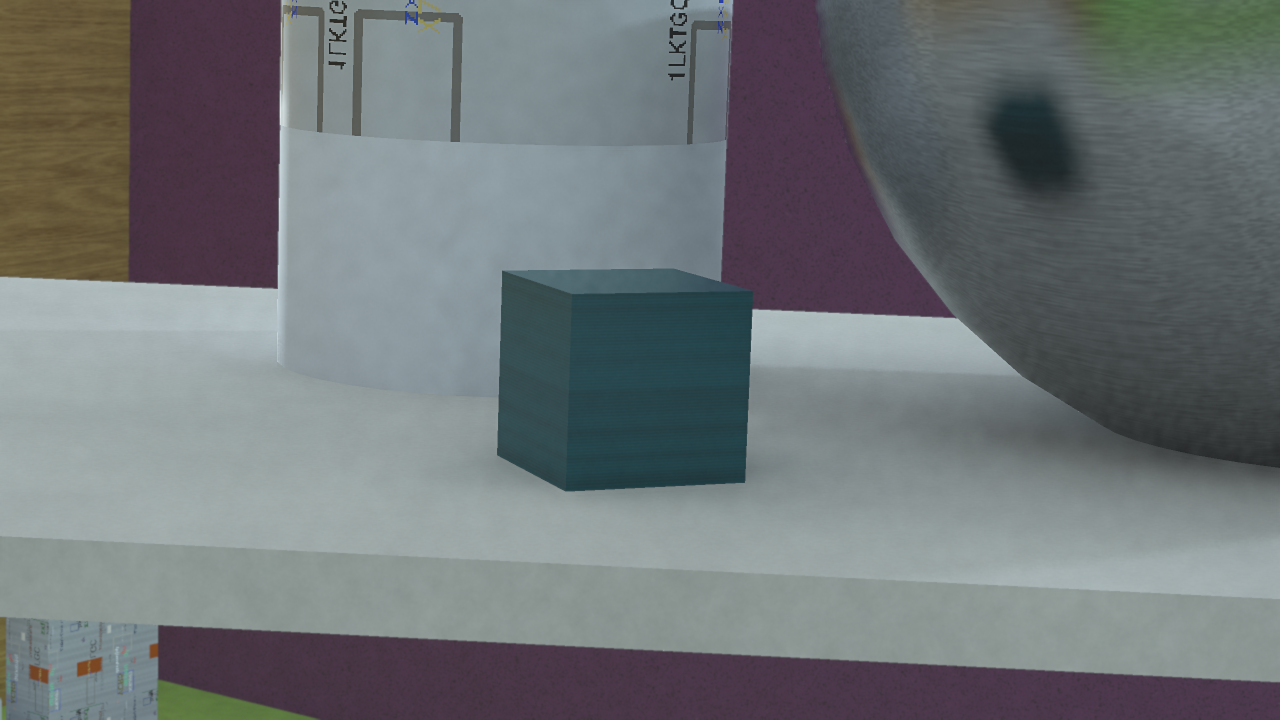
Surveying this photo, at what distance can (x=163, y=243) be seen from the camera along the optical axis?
454.1cm

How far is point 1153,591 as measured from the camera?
28.1cm

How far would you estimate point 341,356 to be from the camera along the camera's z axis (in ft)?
1.325

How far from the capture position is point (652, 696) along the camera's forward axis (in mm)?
4042

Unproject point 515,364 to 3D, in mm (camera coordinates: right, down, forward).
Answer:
(-17, 1, 340)

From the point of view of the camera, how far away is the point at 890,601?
0.282 meters

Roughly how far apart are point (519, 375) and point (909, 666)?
11.453ft

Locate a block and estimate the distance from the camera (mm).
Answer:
(624, 377), 325 mm

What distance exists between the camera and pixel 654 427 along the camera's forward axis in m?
0.328

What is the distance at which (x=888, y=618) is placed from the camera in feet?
0.928

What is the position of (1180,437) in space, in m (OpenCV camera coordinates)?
(0.078, 0.011, 0.362)

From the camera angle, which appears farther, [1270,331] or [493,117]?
[493,117]

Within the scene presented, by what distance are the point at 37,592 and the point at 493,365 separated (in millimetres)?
120

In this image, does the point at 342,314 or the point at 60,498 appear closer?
the point at 60,498

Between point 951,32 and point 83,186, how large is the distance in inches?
168.45

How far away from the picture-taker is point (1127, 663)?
0.924 feet

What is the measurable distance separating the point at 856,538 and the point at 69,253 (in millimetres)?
4300

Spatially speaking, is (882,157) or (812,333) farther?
(812,333)
